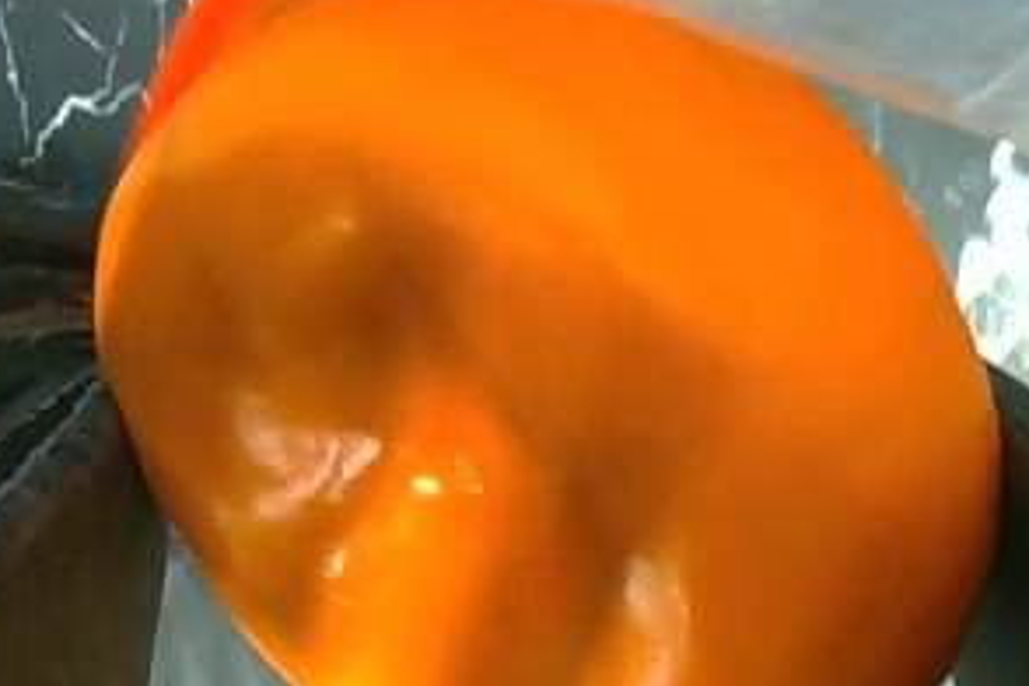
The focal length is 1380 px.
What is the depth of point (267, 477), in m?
0.11
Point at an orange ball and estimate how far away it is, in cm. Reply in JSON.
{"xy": [540, 358], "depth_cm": 10.0}
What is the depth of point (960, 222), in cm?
28.2
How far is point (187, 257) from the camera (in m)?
0.11
